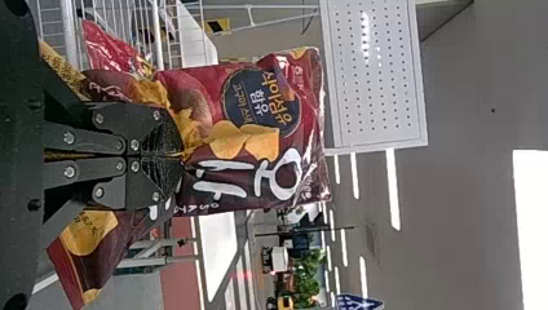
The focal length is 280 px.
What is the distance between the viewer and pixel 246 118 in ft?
0.721

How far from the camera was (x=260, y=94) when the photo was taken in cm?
22.7

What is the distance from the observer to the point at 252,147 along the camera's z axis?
0.690 ft
